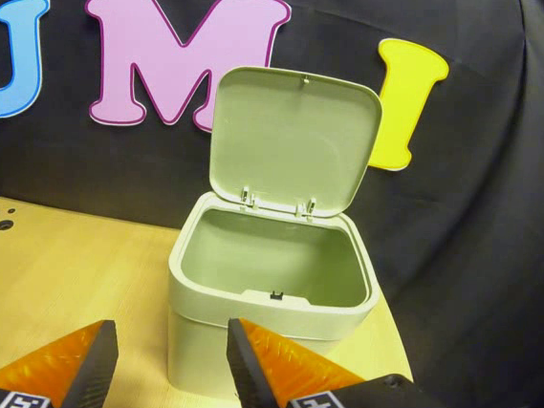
Which of these two is further from the camera: the spot at x=46, y=165, the spot at x=10, y=334? Reply in plain English. Answer: The spot at x=46, y=165 is further away.
Compute the depth of the spot at x=80, y=100 in camera coordinates. [centimeters] Reply in plain English. Answer: About 46.5 cm from the camera.
How far is the spot at x=335, y=314 from where the picture was taken, in centimeters? Reply in plain English. Answer: 24.0 cm from the camera.
